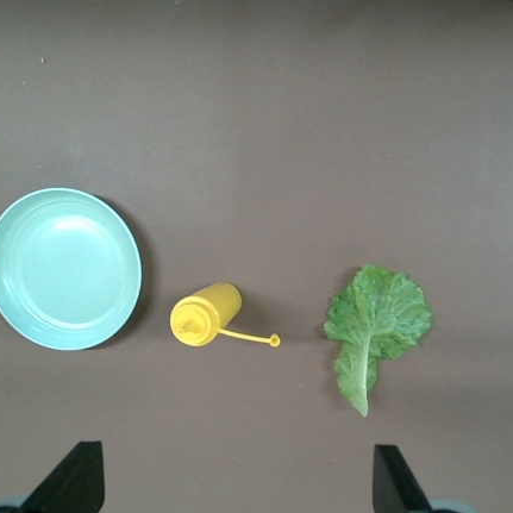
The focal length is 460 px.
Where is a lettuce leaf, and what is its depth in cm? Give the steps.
Pixel: (380, 316)
Edges: (336, 374), (406, 279)
Apparent size = √((406 − 336)² + (374 − 279)²) = 118 px
True size ≈ 14.0 cm
Depth = focal length × true size / apparent size = 460 × 14.0 / 118 = 54.6 cm
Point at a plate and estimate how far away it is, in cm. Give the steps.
Pixel: (62, 258)
Edges: (63, 188), (63, 349)
Apparent size = 349 − 188 = 161 px
True size ≈ 19.8 cm
Depth = focal length × true size / apparent size = 460 × 19.8 / 161 = 56.6 cm
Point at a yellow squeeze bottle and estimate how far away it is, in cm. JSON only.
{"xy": [202, 314], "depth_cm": 42.2}
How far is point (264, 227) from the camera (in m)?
0.557
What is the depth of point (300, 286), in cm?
56.3
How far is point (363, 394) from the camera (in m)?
0.534
